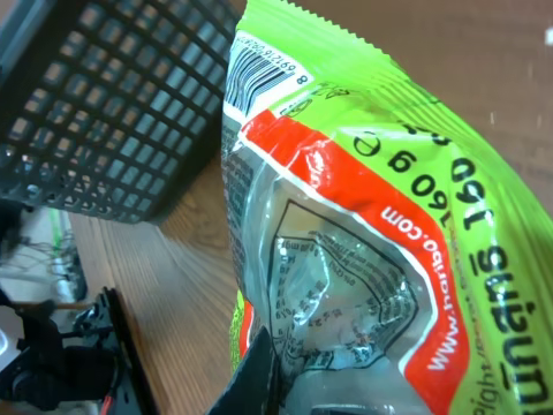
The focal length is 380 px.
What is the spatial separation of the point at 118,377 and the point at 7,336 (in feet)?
0.52

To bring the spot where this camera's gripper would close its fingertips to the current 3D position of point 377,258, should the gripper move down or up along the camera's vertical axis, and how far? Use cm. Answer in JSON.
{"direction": "up", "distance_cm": 2.4}

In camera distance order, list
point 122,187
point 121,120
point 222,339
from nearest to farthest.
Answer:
point 222,339
point 121,120
point 122,187

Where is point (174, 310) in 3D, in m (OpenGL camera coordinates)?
(-0.138, -0.140, -0.515)

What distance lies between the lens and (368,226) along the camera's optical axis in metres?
0.08

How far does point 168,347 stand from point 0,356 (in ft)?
0.58

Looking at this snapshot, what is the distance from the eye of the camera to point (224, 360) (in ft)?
1.41

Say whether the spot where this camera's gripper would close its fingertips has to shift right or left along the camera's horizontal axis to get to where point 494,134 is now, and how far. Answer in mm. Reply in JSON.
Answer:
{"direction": "right", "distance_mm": 193}

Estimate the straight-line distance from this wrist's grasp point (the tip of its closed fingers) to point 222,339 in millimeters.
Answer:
372

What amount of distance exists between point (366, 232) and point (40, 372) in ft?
0.22

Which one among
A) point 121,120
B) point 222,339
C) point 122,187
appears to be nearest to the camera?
point 222,339

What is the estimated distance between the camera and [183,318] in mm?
497

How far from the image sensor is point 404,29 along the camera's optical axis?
439mm

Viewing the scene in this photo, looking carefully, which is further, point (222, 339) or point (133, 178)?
point (133, 178)

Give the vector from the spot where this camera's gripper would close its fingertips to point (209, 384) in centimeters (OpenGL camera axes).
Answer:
(-8.1, -16.7, -33.4)

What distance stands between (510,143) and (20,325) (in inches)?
20.18

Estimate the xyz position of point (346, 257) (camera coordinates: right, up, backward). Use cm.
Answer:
(1.5, -1.0, -7.7)

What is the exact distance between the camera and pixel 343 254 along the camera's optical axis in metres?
0.08

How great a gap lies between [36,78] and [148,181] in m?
0.19

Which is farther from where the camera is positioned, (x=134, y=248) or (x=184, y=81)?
(x=134, y=248)

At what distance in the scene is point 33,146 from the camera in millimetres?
443

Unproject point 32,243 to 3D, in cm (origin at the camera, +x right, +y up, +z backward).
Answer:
(-217.2, -32.4, -341.8)

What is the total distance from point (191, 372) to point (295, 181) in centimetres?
43.4

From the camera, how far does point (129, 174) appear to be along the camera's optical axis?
531mm

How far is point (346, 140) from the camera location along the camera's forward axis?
78 mm

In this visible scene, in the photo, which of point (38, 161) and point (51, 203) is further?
point (51, 203)

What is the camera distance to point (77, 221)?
82.9cm
